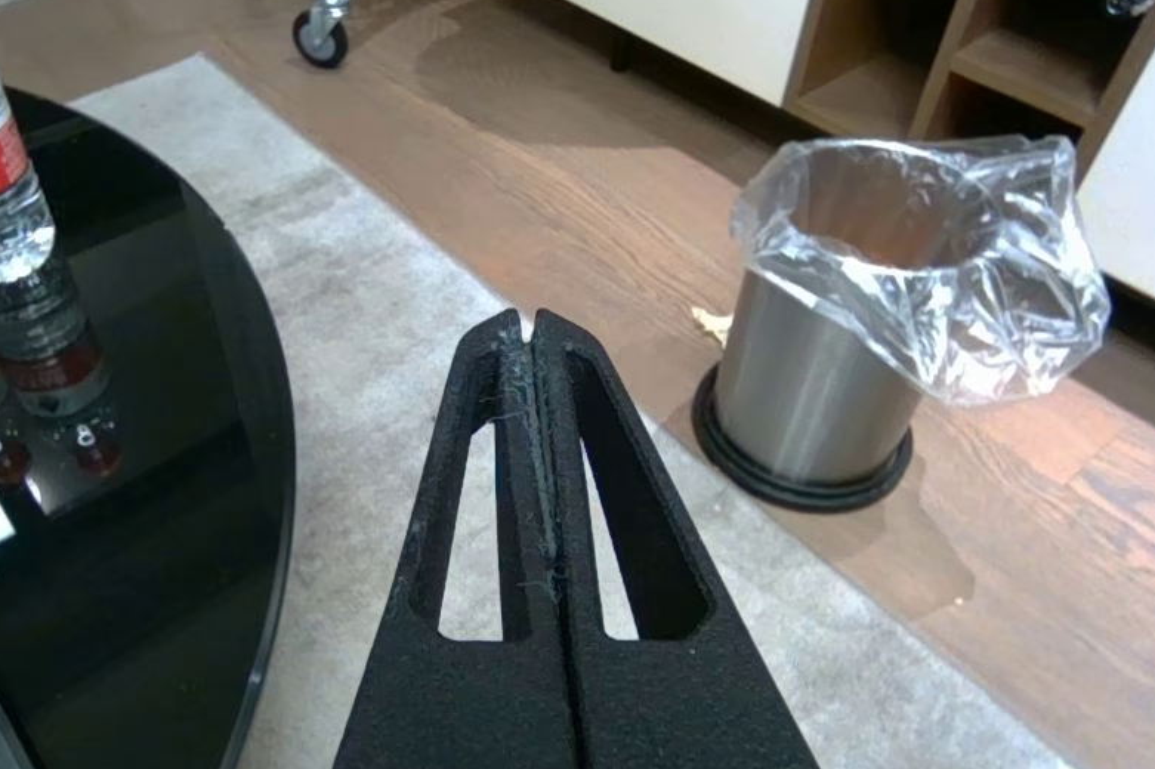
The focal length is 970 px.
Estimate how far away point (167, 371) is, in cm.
51.8
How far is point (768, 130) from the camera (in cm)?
148.3
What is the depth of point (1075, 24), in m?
1.104
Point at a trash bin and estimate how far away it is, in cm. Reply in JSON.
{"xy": [920, 290], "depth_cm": 76.7}
